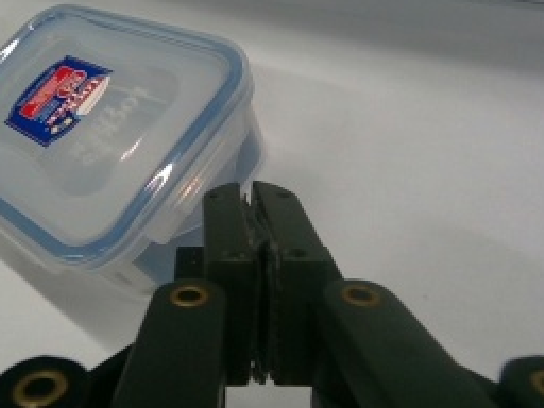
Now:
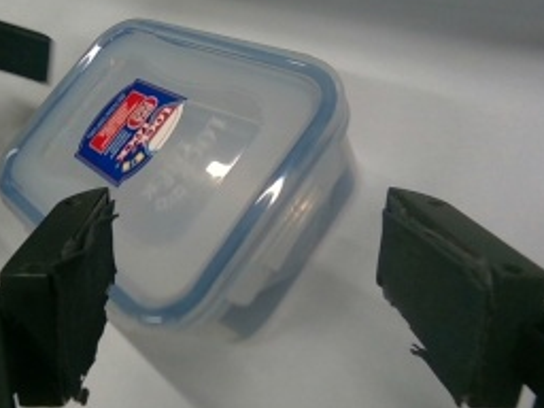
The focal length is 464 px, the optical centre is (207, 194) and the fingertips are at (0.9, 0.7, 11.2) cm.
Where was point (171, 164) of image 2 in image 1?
[97, 126]
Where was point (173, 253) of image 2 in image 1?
[95, 201]
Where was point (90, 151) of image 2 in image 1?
[20, 118]
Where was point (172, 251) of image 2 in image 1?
[94, 199]
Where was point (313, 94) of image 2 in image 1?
[223, 68]
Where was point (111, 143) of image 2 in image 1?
[41, 110]
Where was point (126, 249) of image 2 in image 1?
[52, 198]
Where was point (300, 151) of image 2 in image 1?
[210, 113]
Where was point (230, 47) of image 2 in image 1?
[153, 30]
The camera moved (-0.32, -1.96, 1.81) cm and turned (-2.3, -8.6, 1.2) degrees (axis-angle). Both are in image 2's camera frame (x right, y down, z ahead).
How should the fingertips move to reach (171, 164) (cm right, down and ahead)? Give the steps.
Match in image 1: (97, 126)
Lens distortion: small
With the camera's turn undone = (97, 126) rotated by (2.3, 8.6, -1.2) degrees = (167, 110)
Shift in y = 110 − 164 = -54 px
Pixels from centre = 110 − 194 = -84 px
Depth = (focal length × move down − pixels from centre × move ahead) / shift = (464 × (-1.96) − (-84) × 1.81) / (-54) = (-909.44 − (-152.04)) / (-54) = -757.4 / (-54) = 14.0 cm
Right of the camera = (x − centre x) × depth / focal length = (171 − 207) × 14.0 / 464 = -1.1 cm
Down from the camera = (y − centre y) × depth / focal length = (164 − 194) × 14.0 / 464 = -0.9 cm
Offset = (right, down, depth) − fingertips = (-1.1, -0.9, 14.0) − (0.9, 0.7, 11.2) = (-2.0, -1.6, 2.8) cm
Is that point where the fingertips would close? no
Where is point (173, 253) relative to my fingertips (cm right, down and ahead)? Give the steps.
Match in image 1: (95, 201)
Lens distortion: small
With the camera's turn undone = (95, 201) rotated by (2.3, 8.6, -1.2) degrees = (167, 184)
Shift in y = 184 − 253 = -69 px
Pixels from centre = 184 − 194 = -10 px
Depth = (focal length × move down − pixels from centre × move ahead) / shift = (464 × (-1.96) − (-10) × 1.81) / (-69) = (-909.44 − (-18.1)) / (-69) = -891.34 / (-69) = 12.9 cm
Right of the camera = (x − centre x) × depth / focal length = (173 − 207) × 12.9 / 464 = -0.9 cm
Down from the camera = (y − centre y) × depth / focal length = (253 − 194) × 12.9 / 464 = 1.6 cm
Offset = (right, down, depth) − fingertips = (-0.9, 1.6, 12.9) − (0.9, 0.7, 11.2) = (-1.8, 0.9, 1.7) cm
Is that point where the fingertips would close? maybe
